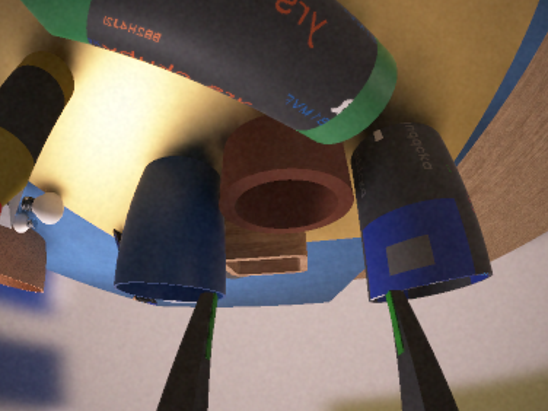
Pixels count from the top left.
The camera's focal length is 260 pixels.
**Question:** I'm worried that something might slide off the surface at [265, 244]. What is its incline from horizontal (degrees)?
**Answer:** 90

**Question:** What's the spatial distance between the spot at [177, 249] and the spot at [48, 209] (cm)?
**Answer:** 19.0

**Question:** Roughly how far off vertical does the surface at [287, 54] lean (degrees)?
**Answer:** 73

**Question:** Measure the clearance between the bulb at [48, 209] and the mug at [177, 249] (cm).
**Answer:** 11.1

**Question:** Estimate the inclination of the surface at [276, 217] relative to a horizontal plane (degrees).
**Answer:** 90

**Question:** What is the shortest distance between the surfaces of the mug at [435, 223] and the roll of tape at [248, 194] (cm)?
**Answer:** 0.6

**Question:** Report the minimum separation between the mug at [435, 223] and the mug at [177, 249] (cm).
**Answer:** 10.6

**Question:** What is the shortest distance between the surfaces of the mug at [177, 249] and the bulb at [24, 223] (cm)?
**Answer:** 21.4

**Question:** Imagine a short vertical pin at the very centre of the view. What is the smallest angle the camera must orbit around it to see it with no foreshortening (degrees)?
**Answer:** 28

